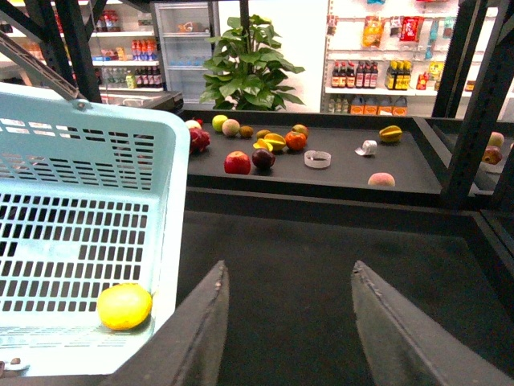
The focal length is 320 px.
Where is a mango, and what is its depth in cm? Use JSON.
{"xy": [124, 305], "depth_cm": 39.1}
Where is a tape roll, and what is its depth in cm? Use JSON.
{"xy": [317, 159], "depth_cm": 118.1}
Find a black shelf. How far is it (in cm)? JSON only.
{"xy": [337, 172], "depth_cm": 111.8}
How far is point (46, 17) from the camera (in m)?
0.772
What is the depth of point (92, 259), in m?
0.499
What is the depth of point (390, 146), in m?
1.312
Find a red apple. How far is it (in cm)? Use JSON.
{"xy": [237, 163], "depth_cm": 108.5}
